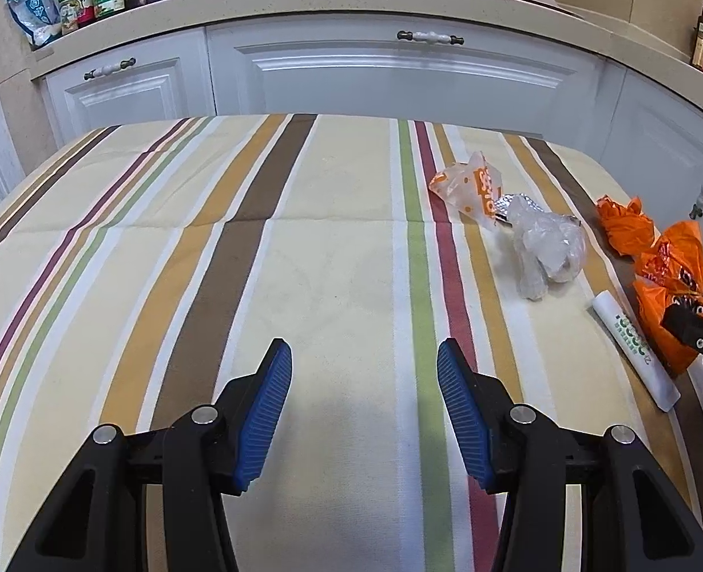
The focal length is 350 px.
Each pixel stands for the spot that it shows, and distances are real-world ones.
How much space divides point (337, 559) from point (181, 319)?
147mm

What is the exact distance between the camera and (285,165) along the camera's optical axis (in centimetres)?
30.2

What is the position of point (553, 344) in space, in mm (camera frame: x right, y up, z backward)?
(112, -35, -173)

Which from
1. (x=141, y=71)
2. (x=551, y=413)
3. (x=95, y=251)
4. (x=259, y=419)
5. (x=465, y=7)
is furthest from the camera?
(x=141, y=71)

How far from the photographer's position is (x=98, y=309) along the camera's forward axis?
0.19 meters

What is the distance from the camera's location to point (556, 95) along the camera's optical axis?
56.7 cm

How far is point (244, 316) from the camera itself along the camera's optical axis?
0.19 meters

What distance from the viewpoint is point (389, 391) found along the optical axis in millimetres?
159

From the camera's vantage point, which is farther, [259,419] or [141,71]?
[141,71]

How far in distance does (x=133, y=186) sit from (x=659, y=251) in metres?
0.44

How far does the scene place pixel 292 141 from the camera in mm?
336

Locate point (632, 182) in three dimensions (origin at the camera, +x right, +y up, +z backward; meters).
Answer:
(0.563, 0.196, -0.521)

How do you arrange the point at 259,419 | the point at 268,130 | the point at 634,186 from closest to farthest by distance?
the point at 259,419 → the point at 268,130 → the point at 634,186

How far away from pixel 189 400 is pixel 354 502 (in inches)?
3.54

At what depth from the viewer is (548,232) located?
178 millimetres

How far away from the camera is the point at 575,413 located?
14.5cm

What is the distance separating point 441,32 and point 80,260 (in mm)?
616

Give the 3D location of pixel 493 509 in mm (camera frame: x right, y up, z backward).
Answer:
(58, -95, -118)

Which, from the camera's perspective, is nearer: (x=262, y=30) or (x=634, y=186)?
(x=262, y=30)

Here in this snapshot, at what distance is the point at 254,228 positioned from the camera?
0.24 meters

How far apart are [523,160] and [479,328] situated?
0.24m

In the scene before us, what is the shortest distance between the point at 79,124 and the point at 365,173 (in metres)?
0.67

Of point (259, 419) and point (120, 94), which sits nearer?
point (259, 419)
